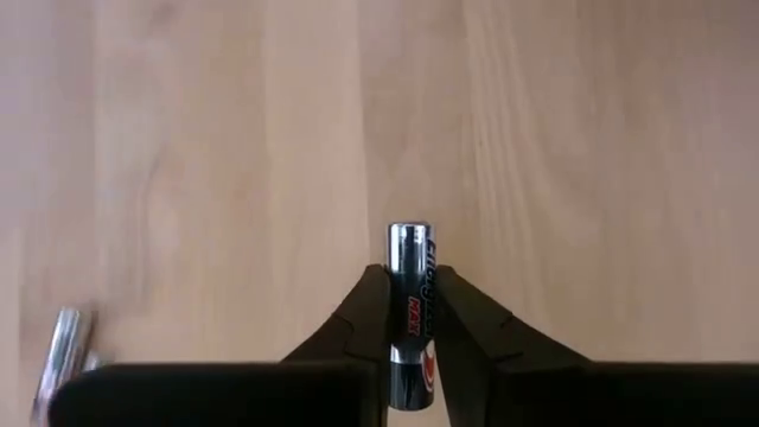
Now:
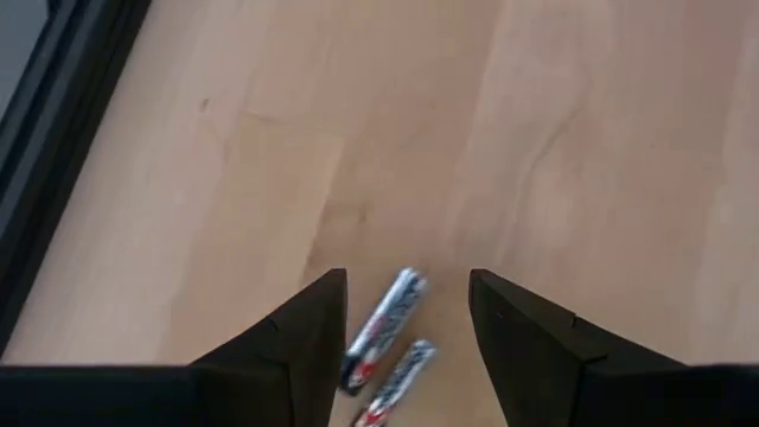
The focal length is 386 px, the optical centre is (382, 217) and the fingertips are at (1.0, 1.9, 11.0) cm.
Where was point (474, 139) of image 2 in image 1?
[102, 195]
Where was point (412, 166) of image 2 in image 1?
[68, 233]
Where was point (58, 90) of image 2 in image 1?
out of view
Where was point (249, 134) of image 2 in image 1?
out of view
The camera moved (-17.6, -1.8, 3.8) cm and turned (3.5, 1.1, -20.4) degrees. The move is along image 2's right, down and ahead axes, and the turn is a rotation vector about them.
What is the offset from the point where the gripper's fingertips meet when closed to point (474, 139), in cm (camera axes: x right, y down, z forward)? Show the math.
In image 1: (102, 195)
Lens distortion: small
With the camera's turn undone = (102, 195) rotated by (-3.5, -1.1, 20.4) degrees = (115, 120)
Disparity in x = 115 - 474 = -359 px
Pixels from centre = 115 - 382 = -267 px
Depth = (focal length × move right - pixels from centre × move ahead) / disparity = (386 × (-17.6) - (-267) × 3.8) / (-359) = (-6793.6 - (-1014.6)) / (-359) = -5779 / (-359) = 16.1 cm
Right of the camera = (x - centre x) × depth / focal length = (474 - 382) × 16.1 / 386 = 3.8 cm
Down from the camera = (y - centre y) × depth / focal length = (139 - 217) × 16.1 / 386 = -3.3 cm
From the fingertips = (right, down, depth) - fingertips = (3.8, -3.3, 16.1) - (1.0, 1.9, 11.0) = (2.8, -5.2, 5.1) cm
Is that point where the fingertips would close? no
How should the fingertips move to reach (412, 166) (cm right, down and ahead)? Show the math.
In image 1: (68, 233)
Lens distortion: small
With the camera's turn undone = (68, 233) rotated by (-3.5, -1.1, 20.4) degrees = (67, 143)
Disparity in x = 67 - 412 = -345 px
Pixels from centre = 67 - 382 = -315 px
Depth = (focal length × move right - pixels from centre × move ahead) / disparity = (386 × (-17.6) - (-315) × 3.8) / (-345) = (-6793.6 - (-1197)) / (-345) = -5596.6 / (-345) = 16.2 cm
Right of the camera = (x - centre x) × depth / focal length = (412 - 382) × 16.2 / 386 = 1.3 cm
Down from the camera = (y - centre y) × depth / focal length = (166 - 217) × 16.2 / 386 = -2.1 cm
From the fingertips = (right, down, depth) - fingertips = (1.3, -2.1, 16.2) - (1.0, 1.9, 11.0) = (0.3, -4.0, 5.2) cm
Is that point where the fingertips would close? no
